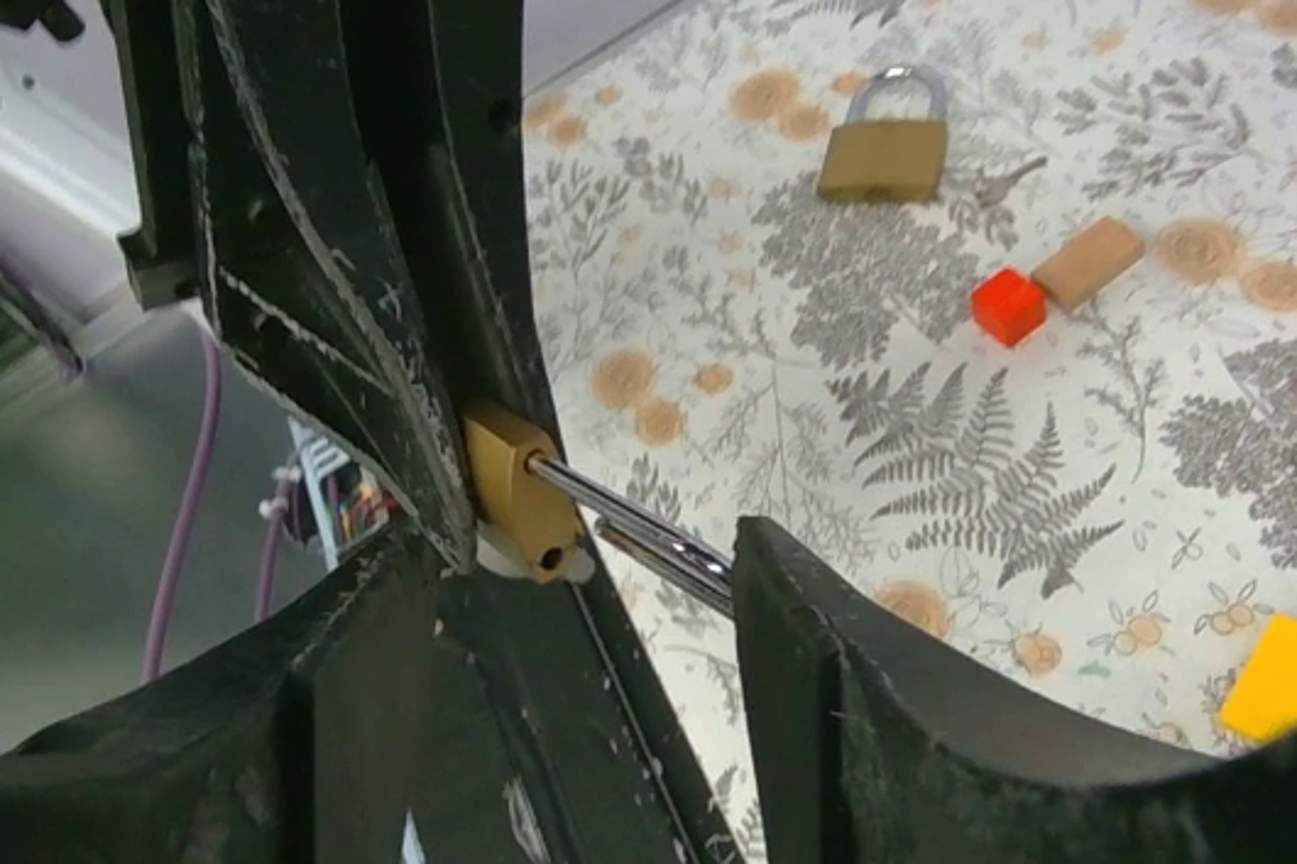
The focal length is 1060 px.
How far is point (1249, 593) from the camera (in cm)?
43.4
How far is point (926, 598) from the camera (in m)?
0.485
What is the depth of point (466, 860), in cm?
50.3
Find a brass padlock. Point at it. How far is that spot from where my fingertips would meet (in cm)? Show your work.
Where the fingertips would meet: pixel (581, 531), depth ~ 14.9 cm
Brass padlock: pixel (884, 162), depth ~ 60.0 cm
Forward = object depth - fingertip depth = 60.0 - 14.9 = 45.1 cm
Right of the fingertips ~ 16.9 cm
Down from the fingertips ~ -15.4 cm
Total distance = sqrt(forward**2 + right**2 + down**2) = sqrt(45.1**2 + 16.9**2 + (-15.4)**2) = 50.6 cm
